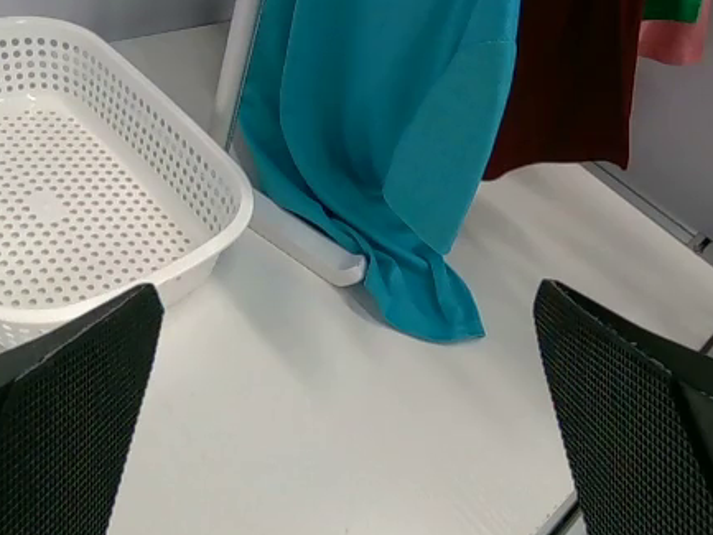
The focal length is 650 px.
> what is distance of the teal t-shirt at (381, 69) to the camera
The photo places the teal t-shirt at (381, 69) at a depth of 53.3 cm.
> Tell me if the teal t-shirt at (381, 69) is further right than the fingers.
Yes.
